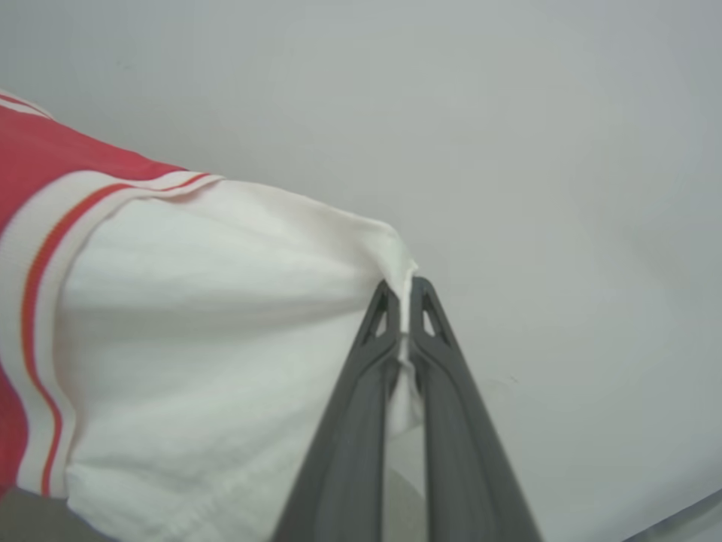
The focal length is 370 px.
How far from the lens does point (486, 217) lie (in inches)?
20.58

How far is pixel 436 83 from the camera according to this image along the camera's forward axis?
0.459 metres

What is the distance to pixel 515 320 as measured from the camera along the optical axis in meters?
0.584

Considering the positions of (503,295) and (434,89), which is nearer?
(434,89)

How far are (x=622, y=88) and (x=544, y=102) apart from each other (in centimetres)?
9.8

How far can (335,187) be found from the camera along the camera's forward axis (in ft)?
1.747

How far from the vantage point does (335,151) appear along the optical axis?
0.512 metres

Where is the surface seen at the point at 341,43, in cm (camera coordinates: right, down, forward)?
(-2.4, -28.4, 45.6)

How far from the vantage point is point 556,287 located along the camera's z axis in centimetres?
55.1

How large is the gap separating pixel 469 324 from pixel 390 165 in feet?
0.937

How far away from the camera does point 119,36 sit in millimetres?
491

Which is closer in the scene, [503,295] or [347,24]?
[347,24]

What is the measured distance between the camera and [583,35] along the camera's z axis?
1.338 feet

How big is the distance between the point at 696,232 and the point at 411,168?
378mm

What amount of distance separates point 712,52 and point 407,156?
0.363m

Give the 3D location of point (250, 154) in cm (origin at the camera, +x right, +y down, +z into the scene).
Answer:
(-15.4, -16.3, 53.0)

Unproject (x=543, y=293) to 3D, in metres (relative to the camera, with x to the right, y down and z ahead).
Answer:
(0.291, 0.035, 0.559)

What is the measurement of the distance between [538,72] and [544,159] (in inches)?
4.35

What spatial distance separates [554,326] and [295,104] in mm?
521

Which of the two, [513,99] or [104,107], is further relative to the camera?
[104,107]

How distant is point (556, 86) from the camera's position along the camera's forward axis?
43.7 centimetres
